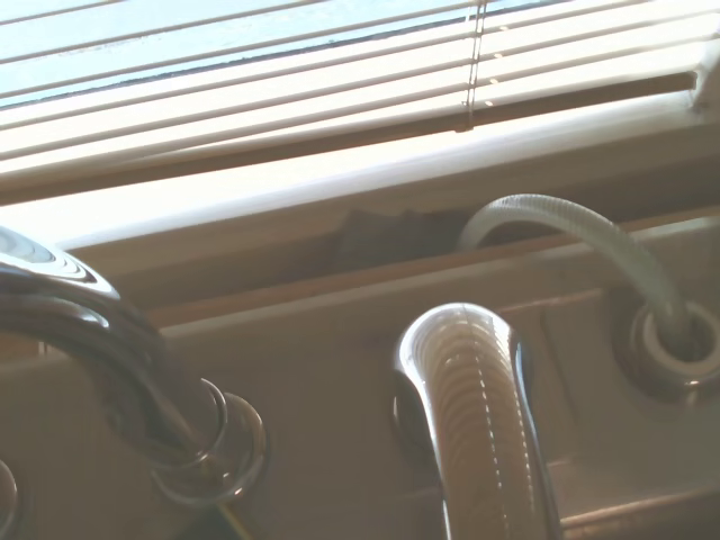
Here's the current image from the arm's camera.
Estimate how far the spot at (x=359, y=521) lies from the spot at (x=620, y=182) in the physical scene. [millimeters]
317mm

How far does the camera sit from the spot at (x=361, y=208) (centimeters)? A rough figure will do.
47cm

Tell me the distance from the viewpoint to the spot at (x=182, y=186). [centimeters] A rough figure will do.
45cm

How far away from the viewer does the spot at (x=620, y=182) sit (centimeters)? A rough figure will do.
49cm

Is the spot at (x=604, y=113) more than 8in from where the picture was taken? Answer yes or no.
yes

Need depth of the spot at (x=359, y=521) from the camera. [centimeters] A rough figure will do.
30cm

